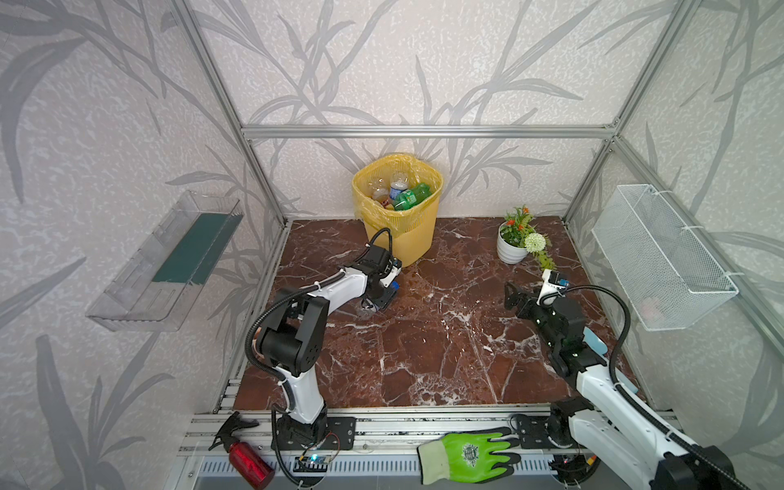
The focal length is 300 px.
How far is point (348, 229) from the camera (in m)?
1.215
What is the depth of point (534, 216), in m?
1.241
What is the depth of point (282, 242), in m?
1.187
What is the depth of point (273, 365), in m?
0.526
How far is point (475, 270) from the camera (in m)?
1.078
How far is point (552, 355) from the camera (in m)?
0.646
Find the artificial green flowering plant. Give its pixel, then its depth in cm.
(519, 230), 99.1 cm
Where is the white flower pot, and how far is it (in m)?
(511, 254), 1.029 m
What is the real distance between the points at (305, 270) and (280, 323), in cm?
60.0
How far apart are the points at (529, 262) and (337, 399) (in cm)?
77.6
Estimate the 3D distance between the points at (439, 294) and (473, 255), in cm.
21.4
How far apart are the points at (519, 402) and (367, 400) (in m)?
0.405
